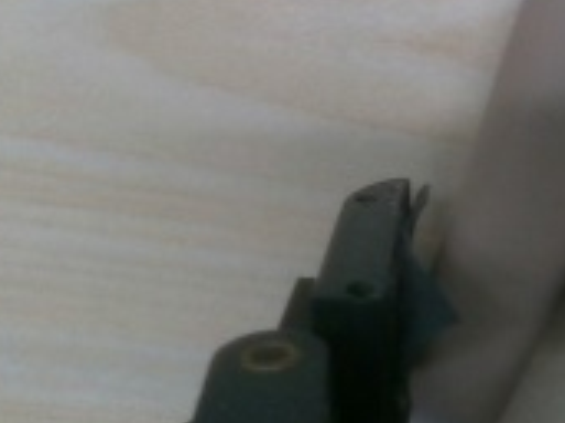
When the spot at column 510, row 266 and the spot at column 451, row 4 are compared by camera distance, the farther is the spot at column 451, row 4.
The spot at column 127, row 292 sits 143 millimeters from the camera.
Along the camera's viewing axis, the spot at column 517, row 206 is 85 millimeters out.
Comparing the spot at column 279, row 186 and the spot at column 556, row 94, the smaller distance from the camera belongs to the spot at column 556, row 94.
Measured from the camera, the spot at column 236, row 100 is 130 millimeters away.
